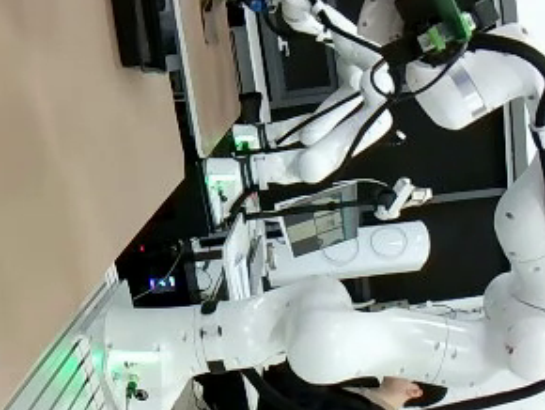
What is the depth value of the point at (74, 271) in cm? Number only.
60.6
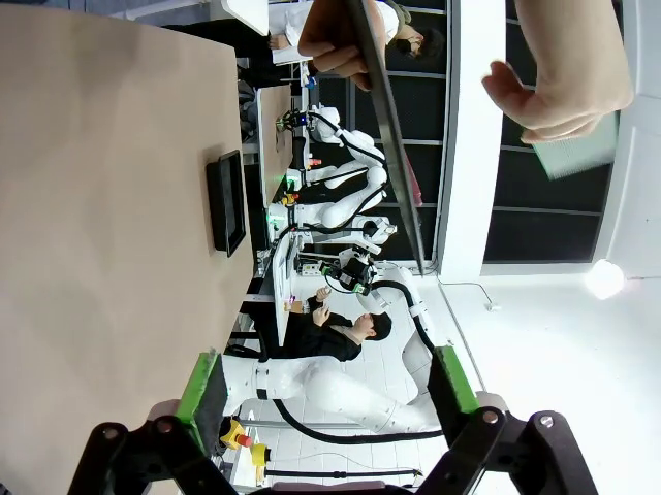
What is the depth value of the point at (570, 210) in cm? Number only.
490.6
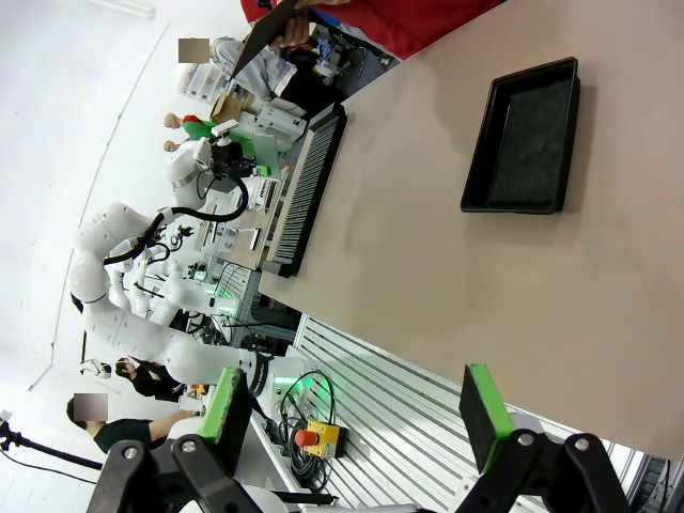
What is the depth value of the tray located at (524, 133) in cm? Number only.
40.0
